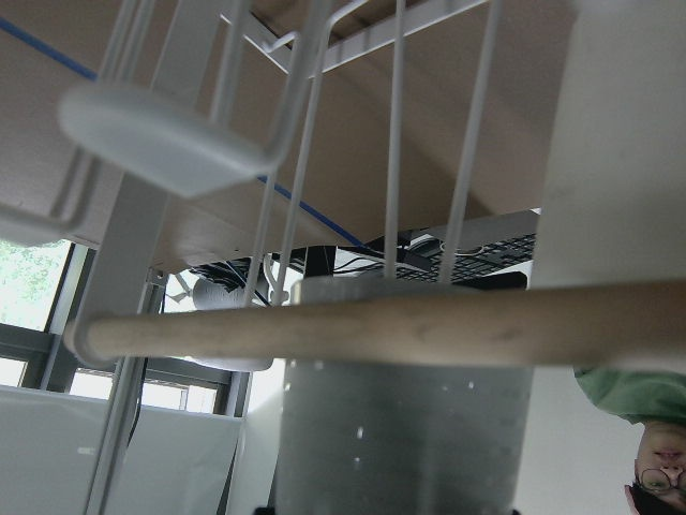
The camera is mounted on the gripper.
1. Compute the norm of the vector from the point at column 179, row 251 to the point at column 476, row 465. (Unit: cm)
Approximately 60.8cm
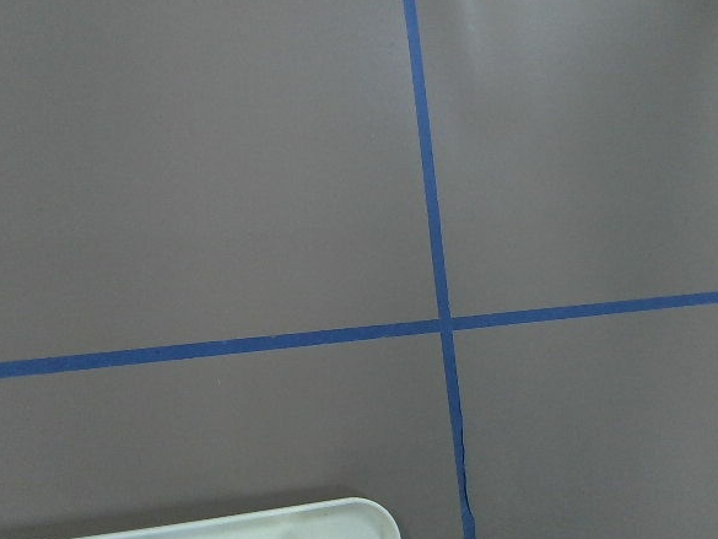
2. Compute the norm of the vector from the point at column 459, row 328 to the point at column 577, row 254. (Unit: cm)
Approximately 12.4cm
